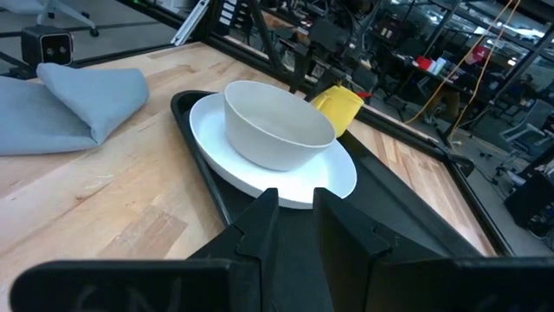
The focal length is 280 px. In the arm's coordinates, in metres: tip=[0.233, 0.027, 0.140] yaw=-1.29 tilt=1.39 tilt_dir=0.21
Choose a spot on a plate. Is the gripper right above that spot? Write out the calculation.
Plate: at (337, 173)
Going straight down, the gripper lands: below the picture
Offset right in the picture ≈ 0.139 m
Offset up in the picture ≈ 0.267 m
Picture right, in the arm's axes = (cos(yaw), sin(yaw)) = (cos(-1.29), sin(-1.29)) = (0.277, -0.961)
Picture up, in the arm's axes = (-sin(yaw), cos(yaw)) = (0.961, 0.277)
Move = offset right × picture right + offset up × picture up = 0.139 × (0.277, -0.961) + 0.267 × (0.961, 0.277) = (0.295, -0.060) m
New position = tip + move = (0.233, 0.027) + (0.295, -0.060) = (0.528, -0.033) m
Distance to move = √(0.295² + (-0.060)²) = 0.301 m
Lined up (within 0.02 m)? 0.301 ≥ 0.02, so no
